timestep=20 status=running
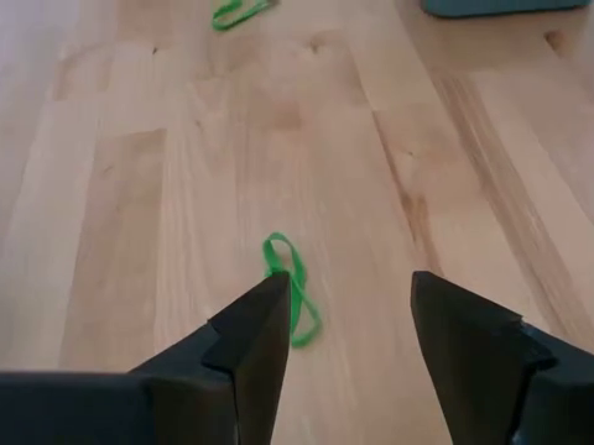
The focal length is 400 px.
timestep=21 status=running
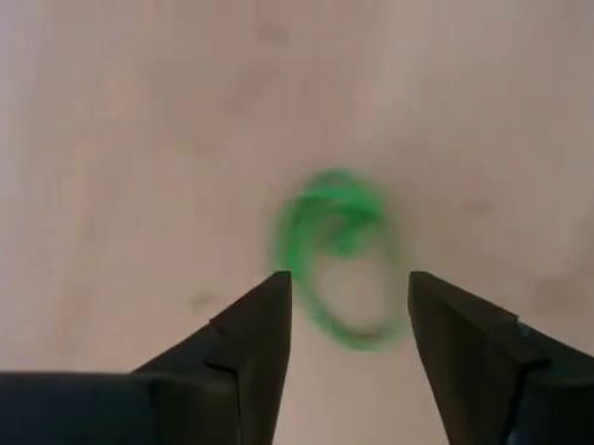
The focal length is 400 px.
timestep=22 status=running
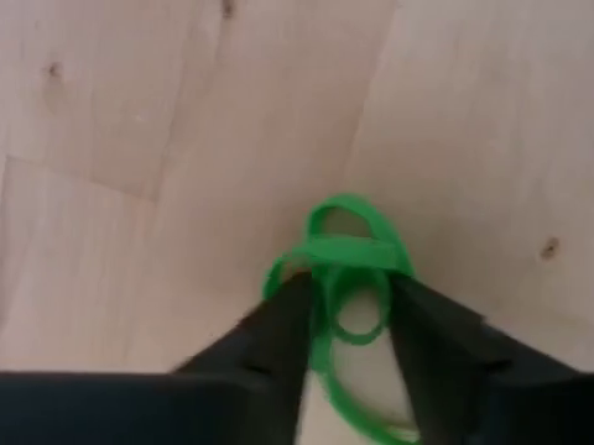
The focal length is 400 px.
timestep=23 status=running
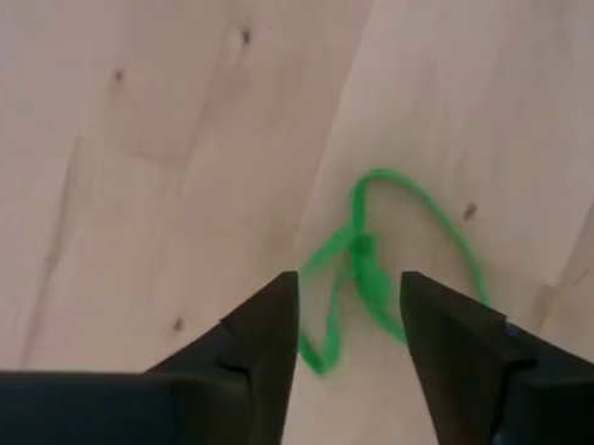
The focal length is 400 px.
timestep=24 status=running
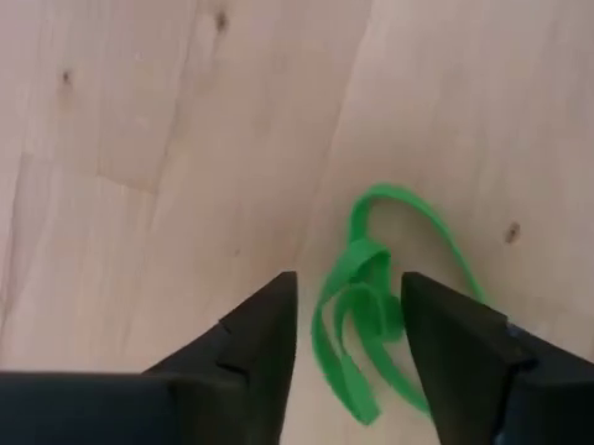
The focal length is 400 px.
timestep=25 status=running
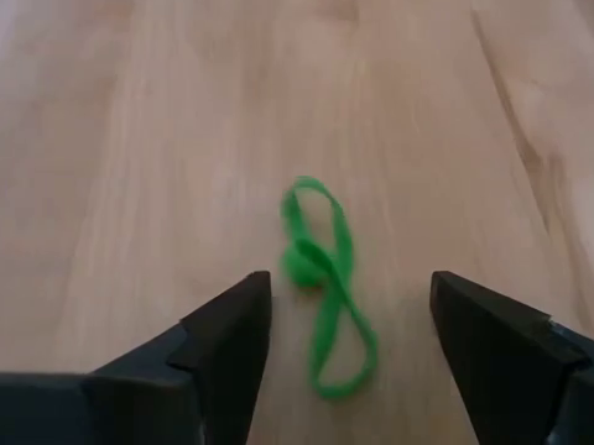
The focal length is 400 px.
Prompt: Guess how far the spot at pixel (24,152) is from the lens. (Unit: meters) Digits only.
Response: 0.135

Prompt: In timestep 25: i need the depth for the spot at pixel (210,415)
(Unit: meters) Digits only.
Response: 0.063

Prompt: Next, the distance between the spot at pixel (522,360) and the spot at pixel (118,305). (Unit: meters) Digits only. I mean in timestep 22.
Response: 0.100

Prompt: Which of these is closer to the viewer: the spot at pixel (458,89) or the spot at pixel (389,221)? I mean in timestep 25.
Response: spot at pixel (389,221)

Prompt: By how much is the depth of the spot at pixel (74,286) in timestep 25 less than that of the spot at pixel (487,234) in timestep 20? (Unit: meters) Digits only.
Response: 0.096

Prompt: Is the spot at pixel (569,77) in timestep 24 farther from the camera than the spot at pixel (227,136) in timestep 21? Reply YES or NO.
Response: NO

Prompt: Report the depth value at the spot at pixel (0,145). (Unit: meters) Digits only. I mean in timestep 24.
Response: 0.126

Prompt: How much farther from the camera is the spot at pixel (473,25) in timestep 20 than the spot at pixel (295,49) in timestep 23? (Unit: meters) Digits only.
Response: 0.164

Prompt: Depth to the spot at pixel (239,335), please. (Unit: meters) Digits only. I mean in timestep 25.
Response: 0.076

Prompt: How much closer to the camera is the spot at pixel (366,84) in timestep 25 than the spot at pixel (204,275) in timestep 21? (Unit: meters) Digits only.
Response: 0.023

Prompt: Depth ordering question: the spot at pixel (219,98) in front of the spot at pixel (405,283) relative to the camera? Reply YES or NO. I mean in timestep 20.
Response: NO

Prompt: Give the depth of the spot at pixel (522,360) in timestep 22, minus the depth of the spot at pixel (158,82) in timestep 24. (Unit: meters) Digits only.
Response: -0.056

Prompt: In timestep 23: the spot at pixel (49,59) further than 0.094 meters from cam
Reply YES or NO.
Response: YES

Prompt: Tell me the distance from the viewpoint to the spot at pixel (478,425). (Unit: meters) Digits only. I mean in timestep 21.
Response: 0.069

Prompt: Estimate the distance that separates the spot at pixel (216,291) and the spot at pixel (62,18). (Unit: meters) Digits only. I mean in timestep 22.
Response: 0.078

